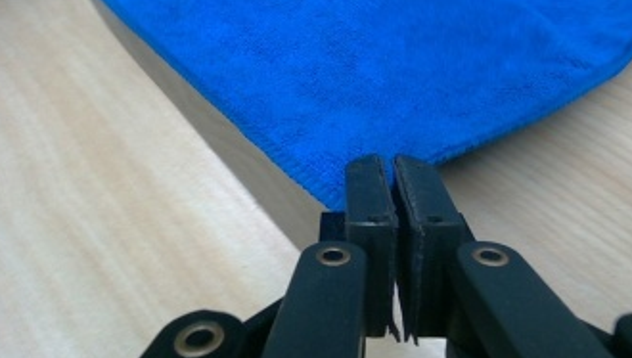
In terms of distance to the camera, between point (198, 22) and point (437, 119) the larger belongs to point (198, 22).
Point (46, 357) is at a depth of 14.8 centimeters.
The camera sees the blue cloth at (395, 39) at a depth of 18.4 centimeters.
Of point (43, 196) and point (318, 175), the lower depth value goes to point (318, 175).
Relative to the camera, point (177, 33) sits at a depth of 20.0 centimeters.
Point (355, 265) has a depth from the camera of 6.8 centimeters.
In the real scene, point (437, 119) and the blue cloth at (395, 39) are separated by 4.8 centimeters, point to point.
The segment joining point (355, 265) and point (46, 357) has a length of 13.2 centimeters.
